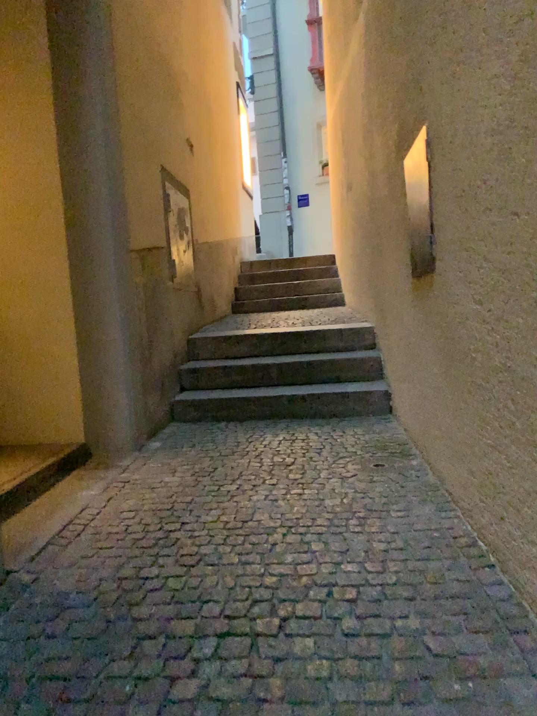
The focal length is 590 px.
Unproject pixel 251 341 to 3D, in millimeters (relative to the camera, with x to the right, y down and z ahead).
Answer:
(-118, -68, 4480)

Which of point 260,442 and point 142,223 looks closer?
point 260,442

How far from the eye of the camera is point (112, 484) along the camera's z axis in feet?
8.19

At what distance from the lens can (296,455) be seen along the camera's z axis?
2785 mm

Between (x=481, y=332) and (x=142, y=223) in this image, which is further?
(x=142, y=223)

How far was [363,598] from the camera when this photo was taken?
4.74 feet

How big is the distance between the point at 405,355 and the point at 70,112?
2.11m

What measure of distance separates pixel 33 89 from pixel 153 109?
923 mm

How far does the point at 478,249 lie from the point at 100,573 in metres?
1.37

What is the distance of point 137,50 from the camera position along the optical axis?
360 centimetres

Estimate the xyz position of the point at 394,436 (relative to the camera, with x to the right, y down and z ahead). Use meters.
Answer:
(0.66, 0.45, 3.08)

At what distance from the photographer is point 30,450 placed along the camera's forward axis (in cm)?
292

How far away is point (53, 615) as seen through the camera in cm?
145

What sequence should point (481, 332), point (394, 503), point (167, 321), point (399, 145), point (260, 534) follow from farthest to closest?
point (167, 321), point (399, 145), point (394, 503), point (260, 534), point (481, 332)

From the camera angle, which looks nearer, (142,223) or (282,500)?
(282,500)

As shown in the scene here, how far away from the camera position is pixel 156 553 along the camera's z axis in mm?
1774

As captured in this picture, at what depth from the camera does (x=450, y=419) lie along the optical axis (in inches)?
81.9

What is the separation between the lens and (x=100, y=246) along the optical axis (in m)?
3.00

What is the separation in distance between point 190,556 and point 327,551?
403mm

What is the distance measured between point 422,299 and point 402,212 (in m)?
0.49

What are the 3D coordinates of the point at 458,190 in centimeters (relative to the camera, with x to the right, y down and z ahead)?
(56, -47, 173)

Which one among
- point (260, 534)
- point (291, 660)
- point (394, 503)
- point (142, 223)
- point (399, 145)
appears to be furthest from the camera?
point (142, 223)

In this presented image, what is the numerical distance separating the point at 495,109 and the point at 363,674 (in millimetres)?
1262
